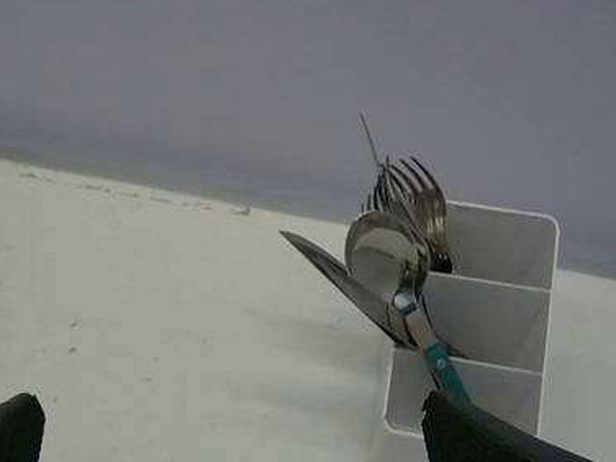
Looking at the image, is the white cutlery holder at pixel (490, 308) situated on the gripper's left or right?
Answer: right
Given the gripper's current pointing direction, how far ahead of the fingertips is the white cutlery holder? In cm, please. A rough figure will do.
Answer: 20cm
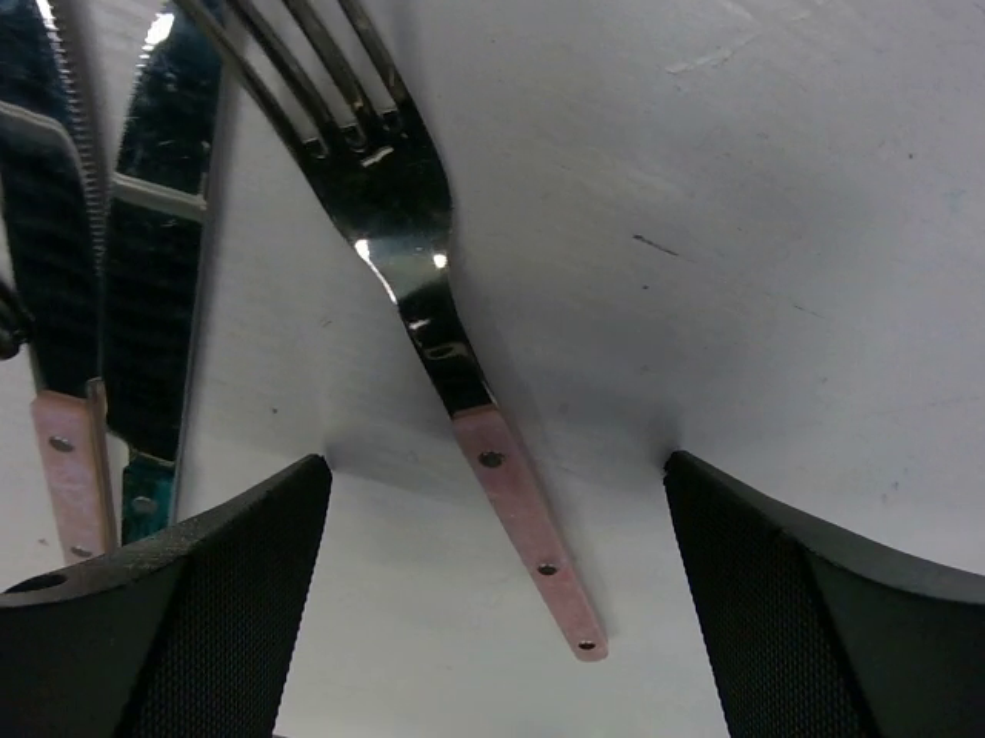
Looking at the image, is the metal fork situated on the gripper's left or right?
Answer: left
